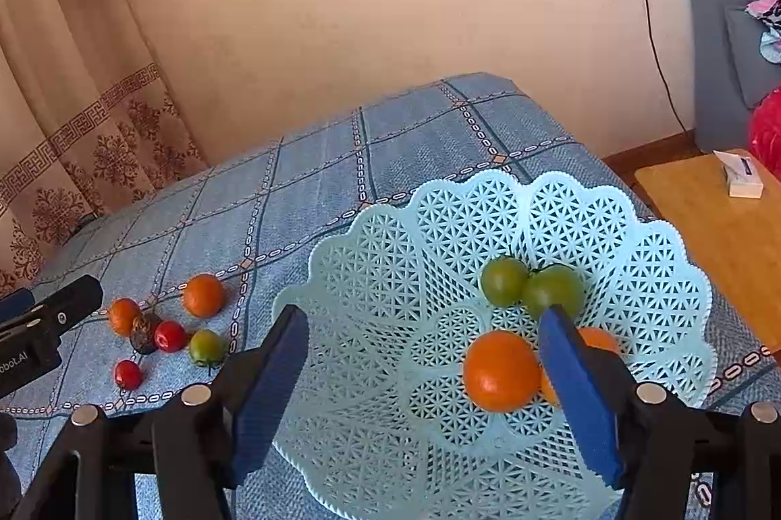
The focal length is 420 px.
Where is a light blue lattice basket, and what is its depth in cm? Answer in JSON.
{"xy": [381, 429], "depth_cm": 18.6}
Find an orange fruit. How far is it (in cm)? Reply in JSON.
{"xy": [501, 375], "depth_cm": 17.4}
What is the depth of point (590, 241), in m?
0.231
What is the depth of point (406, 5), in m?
1.052
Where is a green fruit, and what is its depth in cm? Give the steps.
Location: (505, 274)
Endpoints: (494, 305), (510, 256)
Apparent size = √((510 - 494)² + (305 - 256)²) = 52 px
Real size ≈ 2.9 cm
Depth = focal length · real size / apparent size = 420 · 2.9 / 52 = 23.4 cm
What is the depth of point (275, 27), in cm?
103.8
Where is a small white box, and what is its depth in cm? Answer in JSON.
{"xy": [741, 174], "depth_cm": 77.5}
